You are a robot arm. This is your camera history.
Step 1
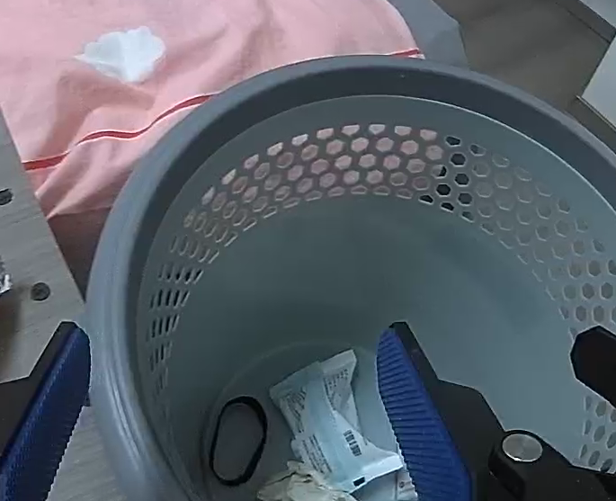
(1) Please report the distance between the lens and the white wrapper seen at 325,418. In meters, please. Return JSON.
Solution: {"estimate_m": 0.383}
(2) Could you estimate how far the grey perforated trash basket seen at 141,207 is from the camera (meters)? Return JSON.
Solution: {"estimate_m": 0.187}
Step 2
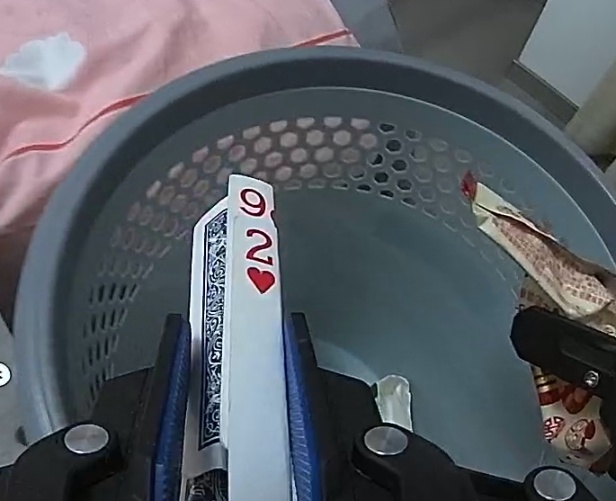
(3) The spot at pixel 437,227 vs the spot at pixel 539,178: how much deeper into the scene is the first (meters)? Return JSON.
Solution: {"estimate_m": 0.058}
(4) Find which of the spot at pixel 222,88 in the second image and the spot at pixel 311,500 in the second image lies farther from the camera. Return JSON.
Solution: {"estimate": "spot at pixel 222,88 in the second image"}
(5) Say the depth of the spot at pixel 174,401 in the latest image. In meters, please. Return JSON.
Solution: {"estimate_m": 0.090}
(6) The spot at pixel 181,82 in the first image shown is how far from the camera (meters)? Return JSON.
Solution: {"estimate_m": 0.390}
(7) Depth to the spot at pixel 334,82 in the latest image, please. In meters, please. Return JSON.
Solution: {"estimate_m": 0.257}
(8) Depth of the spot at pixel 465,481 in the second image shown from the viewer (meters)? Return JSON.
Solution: {"estimate_m": 0.072}
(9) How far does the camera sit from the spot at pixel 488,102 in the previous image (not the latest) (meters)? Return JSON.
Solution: {"estimate_m": 0.265}
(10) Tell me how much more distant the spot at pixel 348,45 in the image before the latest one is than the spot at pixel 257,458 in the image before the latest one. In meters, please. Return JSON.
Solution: {"estimate_m": 0.092}
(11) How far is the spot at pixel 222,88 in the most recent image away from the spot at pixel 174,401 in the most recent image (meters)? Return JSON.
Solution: {"estimate_m": 0.170}
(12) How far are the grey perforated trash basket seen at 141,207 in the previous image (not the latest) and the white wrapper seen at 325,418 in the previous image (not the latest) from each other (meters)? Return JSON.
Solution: {"estimate_m": 0.249}
